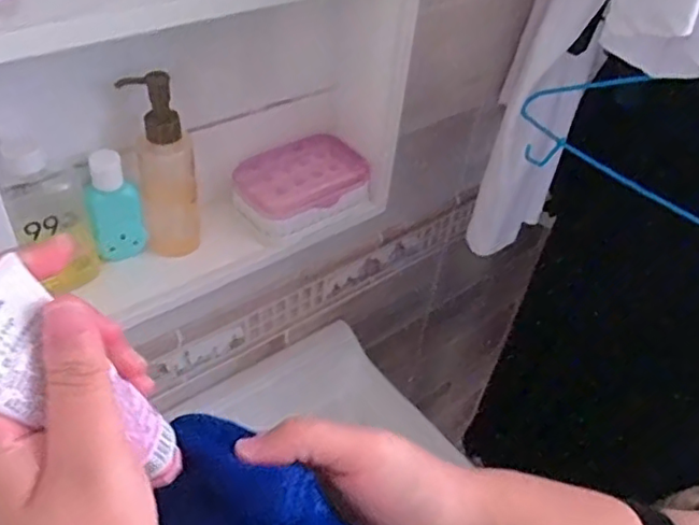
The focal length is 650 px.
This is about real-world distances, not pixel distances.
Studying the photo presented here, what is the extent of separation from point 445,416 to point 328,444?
0.985 m

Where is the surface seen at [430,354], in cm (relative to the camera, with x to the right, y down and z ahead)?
(15.1, 17.1, 121.4)

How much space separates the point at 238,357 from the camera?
82.1cm

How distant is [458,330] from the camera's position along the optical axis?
3.899 ft

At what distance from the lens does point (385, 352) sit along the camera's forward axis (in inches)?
48.26

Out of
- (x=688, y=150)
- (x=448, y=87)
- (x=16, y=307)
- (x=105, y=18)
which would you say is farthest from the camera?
(x=448, y=87)

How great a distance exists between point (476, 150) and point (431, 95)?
97mm

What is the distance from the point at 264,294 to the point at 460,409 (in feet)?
1.950

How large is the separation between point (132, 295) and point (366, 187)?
0.238m

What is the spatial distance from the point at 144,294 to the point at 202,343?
212mm

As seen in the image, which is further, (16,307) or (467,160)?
(467,160)

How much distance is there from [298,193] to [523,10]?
371mm

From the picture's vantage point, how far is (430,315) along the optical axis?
3.901 ft

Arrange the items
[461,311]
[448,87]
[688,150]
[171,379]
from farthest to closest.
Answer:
[461,311], [448,87], [171,379], [688,150]

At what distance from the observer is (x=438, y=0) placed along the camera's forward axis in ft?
2.523

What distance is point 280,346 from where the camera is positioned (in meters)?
0.868

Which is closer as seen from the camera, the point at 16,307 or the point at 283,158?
the point at 16,307

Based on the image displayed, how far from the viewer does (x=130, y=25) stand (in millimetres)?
425

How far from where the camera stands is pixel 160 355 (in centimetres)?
72.1

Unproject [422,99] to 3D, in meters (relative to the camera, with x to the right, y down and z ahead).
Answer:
(0.093, -0.210, 0.841)

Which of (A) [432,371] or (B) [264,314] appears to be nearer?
(B) [264,314]

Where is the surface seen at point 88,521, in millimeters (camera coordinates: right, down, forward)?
(-85, 84, 213)

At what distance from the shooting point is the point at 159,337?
2.290 feet
